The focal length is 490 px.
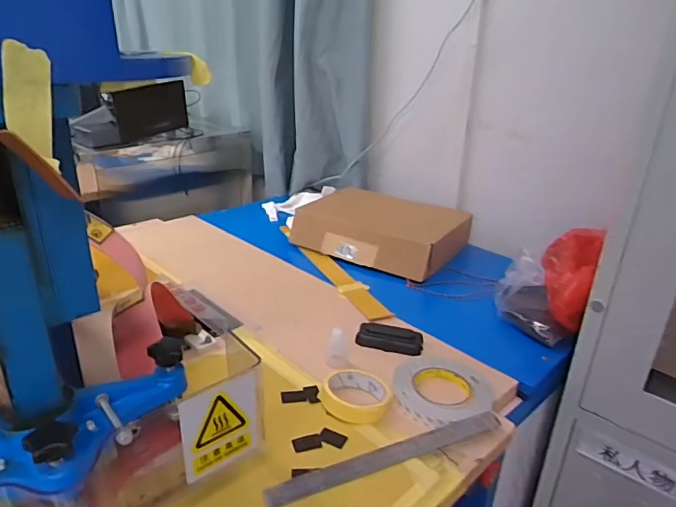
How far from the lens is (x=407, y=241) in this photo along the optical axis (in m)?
1.082

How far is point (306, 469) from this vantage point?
58.2cm

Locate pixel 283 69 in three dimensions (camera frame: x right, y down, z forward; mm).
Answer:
(-159, -538, 1441)

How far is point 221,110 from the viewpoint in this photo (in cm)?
190.6

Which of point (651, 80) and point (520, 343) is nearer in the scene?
point (651, 80)

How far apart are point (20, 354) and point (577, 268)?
2.673ft

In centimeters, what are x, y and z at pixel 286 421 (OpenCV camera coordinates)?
(-6.7, 22.1, 64.7)

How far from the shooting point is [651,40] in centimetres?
64.1

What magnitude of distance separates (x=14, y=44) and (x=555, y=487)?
1.019m

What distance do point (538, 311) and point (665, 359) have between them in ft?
0.632

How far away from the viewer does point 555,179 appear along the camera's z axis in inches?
40.65

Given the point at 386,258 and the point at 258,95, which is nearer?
the point at 386,258

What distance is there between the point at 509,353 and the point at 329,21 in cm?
97.9

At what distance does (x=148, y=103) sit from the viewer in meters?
0.345

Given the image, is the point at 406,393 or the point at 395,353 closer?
the point at 406,393

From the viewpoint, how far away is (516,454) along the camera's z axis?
925 millimetres

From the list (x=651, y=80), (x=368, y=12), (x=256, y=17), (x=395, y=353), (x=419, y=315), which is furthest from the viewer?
(x=256, y=17)

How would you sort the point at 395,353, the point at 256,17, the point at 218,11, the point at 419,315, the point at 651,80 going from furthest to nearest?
the point at 218,11 → the point at 256,17 → the point at 419,315 → the point at 395,353 → the point at 651,80

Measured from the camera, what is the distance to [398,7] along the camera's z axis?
1.326 m

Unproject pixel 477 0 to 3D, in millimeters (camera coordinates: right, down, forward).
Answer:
(311, -563, 1120)

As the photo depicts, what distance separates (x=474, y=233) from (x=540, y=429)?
0.667m

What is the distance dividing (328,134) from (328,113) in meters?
0.060

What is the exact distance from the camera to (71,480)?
38.8 cm
